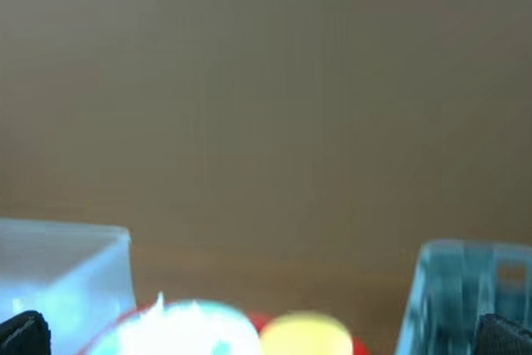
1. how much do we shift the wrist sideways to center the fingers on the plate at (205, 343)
Left: 0.064 meters.
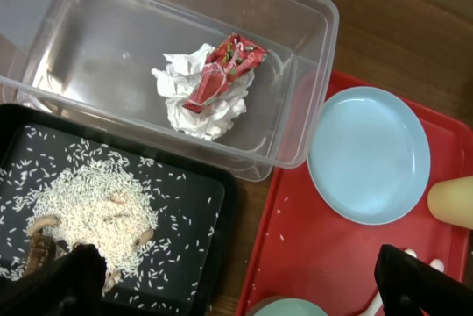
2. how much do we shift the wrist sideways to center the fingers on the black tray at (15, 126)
Left: 0.249 meters.
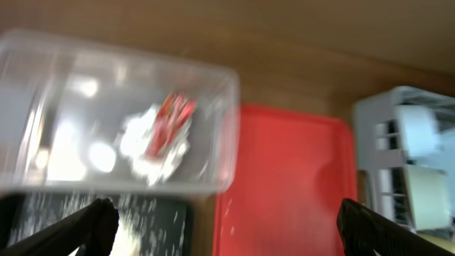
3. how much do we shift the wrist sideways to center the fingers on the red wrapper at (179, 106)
Left: 0.086 meters.
